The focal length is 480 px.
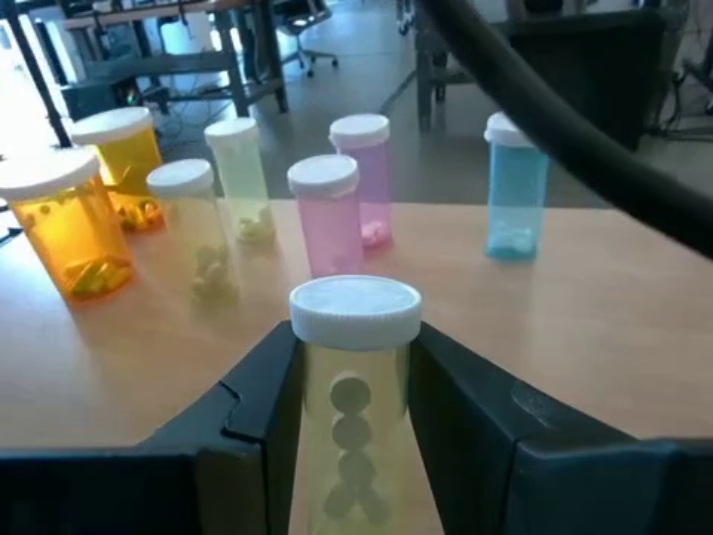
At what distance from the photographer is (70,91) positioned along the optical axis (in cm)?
276.6

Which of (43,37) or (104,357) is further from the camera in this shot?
(43,37)

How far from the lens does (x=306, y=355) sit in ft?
0.32

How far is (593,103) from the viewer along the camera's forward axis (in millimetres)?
2227

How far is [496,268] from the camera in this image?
0.733 feet

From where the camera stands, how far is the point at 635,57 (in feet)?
6.80

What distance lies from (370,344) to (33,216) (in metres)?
0.18

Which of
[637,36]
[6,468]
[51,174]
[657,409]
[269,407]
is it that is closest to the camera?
[6,468]

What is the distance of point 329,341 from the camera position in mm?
95

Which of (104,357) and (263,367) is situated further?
(104,357)

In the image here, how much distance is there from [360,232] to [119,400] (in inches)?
4.45

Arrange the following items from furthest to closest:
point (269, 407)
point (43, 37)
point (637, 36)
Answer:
point (43, 37), point (637, 36), point (269, 407)

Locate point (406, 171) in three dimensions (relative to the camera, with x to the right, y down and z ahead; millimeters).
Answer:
(236, -467, 2380)

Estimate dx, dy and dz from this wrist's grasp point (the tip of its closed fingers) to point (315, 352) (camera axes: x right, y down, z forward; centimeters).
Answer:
(-1.0, -0.1, -1.3)

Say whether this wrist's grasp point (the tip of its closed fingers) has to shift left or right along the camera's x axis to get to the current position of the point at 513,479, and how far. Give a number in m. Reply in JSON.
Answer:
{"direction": "right", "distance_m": 0.019}

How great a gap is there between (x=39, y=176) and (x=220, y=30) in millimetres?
2956

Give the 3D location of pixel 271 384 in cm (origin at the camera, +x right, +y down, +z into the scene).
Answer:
(-1.3, 1.8, 7.4)

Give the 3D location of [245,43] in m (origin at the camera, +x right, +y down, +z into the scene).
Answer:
(-0.742, -1.492, 3.152)

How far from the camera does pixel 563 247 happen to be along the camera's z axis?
23.1 cm

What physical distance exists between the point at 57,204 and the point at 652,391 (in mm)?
240

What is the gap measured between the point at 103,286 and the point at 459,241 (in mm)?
179

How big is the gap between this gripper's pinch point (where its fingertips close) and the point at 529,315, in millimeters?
108

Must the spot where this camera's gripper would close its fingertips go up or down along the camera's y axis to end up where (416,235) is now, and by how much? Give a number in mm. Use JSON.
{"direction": "up", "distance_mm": 34}

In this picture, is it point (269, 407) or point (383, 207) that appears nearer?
point (269, 407)

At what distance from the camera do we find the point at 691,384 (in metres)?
0.16

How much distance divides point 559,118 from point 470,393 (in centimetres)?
4.3

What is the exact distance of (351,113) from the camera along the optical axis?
3.19 m
